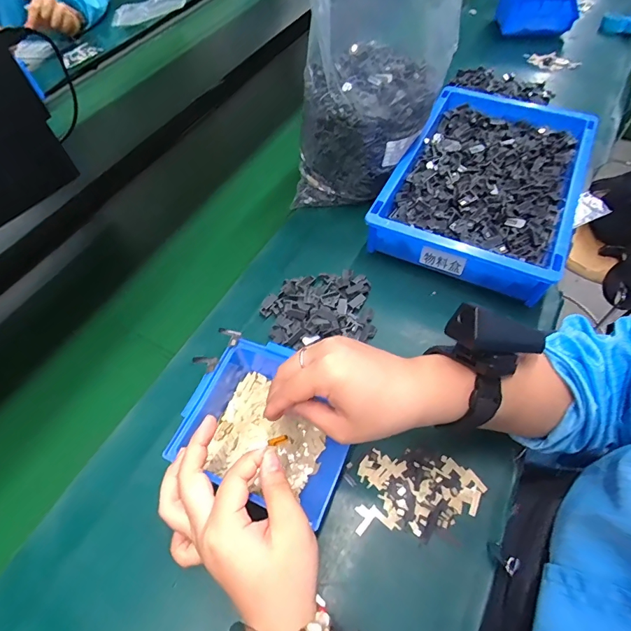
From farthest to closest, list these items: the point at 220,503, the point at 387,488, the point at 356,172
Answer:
the point at 356,172 → the point at 387,488 → the point at 220,503

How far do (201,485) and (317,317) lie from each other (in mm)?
219

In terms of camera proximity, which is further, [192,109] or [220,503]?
[192,109]

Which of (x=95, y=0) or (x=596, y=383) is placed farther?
(x=95, y=0)

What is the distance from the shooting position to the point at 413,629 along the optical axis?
1.000ft

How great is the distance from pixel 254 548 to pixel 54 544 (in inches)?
8.27

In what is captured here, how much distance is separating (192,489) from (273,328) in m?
0.209

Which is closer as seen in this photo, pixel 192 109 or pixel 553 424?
pixel 553 424

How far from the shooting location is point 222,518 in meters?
0.249

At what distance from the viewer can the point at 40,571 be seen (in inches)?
12.80

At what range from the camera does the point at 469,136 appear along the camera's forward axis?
0.565 m

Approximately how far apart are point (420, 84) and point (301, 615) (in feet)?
1.683

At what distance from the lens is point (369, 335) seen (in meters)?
0.442

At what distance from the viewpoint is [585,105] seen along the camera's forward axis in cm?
87.2

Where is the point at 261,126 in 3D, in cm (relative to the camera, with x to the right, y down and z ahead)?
(-11.8, -41.0, 86.7)

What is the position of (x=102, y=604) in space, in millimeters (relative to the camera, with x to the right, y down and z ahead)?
(-174, 236, 325)

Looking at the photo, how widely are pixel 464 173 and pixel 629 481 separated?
1.342 ft

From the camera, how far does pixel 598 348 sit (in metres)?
0.308

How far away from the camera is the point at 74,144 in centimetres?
96.2

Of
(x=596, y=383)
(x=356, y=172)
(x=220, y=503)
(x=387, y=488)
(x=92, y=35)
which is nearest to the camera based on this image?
(x=220, y=503)

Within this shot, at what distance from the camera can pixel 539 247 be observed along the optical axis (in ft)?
1.477

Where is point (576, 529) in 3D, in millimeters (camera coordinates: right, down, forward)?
(164, 135, 250)

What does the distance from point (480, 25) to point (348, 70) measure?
453 millimetres
